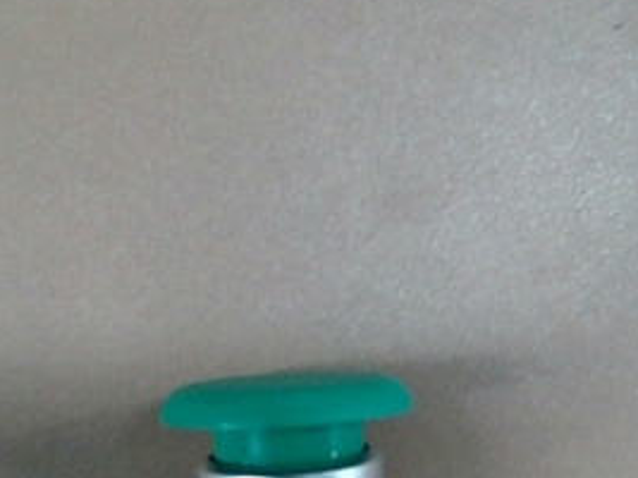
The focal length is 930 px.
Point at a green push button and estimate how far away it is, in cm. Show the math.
Pixel: (273, 424)
Edge pixels: (166, 424), (364, 424)
Size in pixels = 364 − 166 = 198 px
Actual size ≈ 2.9 cm
Distance = focal length × actual size / size in pixels = 930 × 2.9 / 198 = 13.6 cm
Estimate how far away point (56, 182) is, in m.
0.157
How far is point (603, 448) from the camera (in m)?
0.159
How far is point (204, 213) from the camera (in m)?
0.157
